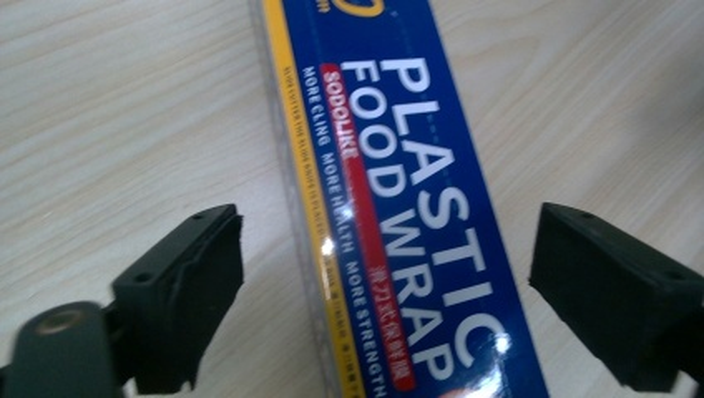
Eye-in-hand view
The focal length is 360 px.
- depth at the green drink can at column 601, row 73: No green drink can in this image.
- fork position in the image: Not found.
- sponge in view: No.
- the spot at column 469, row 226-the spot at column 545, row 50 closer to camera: The spot at column 469, row 226.
